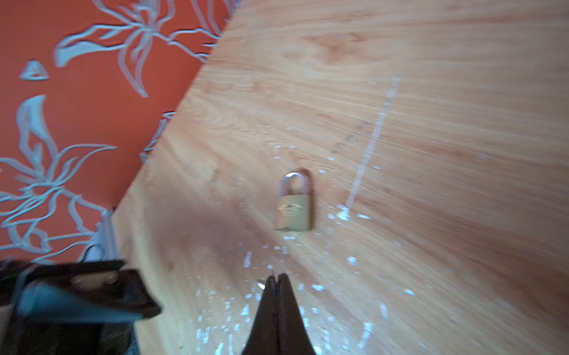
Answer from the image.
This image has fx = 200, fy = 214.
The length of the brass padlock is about 7 centimetres.
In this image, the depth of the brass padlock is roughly 24 centimetres.
